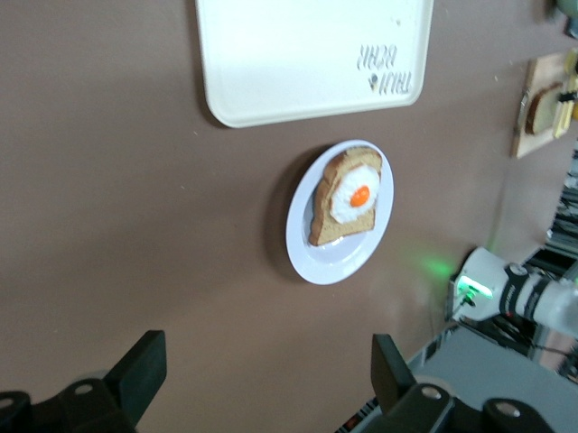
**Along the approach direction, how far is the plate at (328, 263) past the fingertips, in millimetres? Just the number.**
374

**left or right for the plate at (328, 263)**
right

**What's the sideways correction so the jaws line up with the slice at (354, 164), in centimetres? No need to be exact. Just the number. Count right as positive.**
9

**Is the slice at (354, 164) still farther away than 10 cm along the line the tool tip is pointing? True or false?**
true

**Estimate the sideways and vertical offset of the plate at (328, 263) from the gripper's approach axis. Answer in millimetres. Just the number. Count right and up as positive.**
[66, -38]

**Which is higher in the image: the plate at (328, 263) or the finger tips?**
the plate at (328, 263)

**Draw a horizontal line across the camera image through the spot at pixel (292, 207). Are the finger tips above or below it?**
below

